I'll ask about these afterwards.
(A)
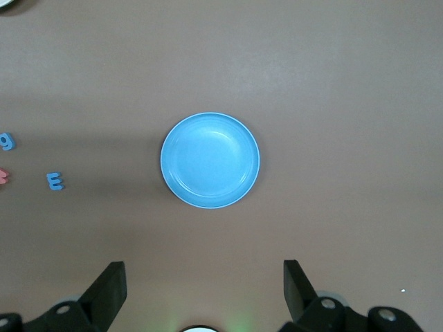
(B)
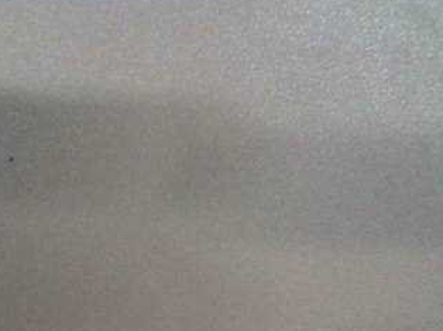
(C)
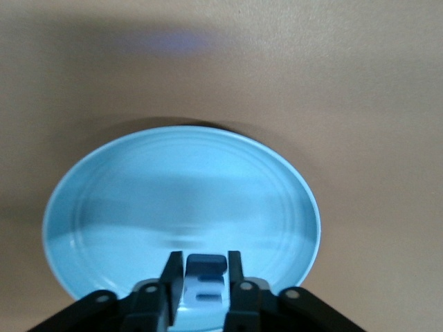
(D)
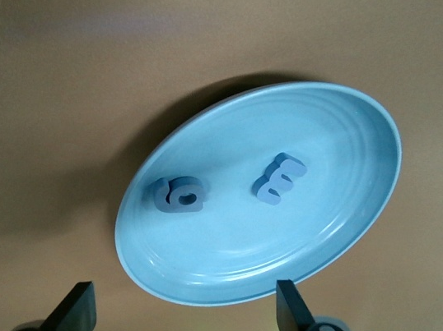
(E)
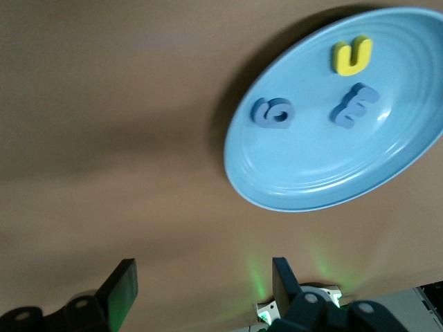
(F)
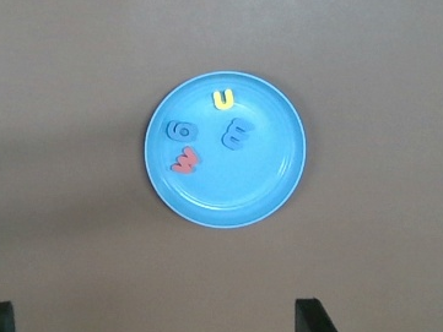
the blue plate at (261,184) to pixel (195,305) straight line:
193 mm.
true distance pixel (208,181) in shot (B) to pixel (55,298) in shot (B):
52 mm.
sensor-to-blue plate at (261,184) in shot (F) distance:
613 mm.
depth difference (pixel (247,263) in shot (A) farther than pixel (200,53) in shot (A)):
108 mm.
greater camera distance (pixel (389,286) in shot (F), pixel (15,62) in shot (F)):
Pixel (389,286) in shot (F).
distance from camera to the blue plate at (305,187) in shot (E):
276 mm.
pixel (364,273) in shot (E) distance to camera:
548 mm.
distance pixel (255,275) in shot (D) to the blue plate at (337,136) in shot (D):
134 mm.
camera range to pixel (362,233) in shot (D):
256 mm.
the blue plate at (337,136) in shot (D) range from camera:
213 mm.
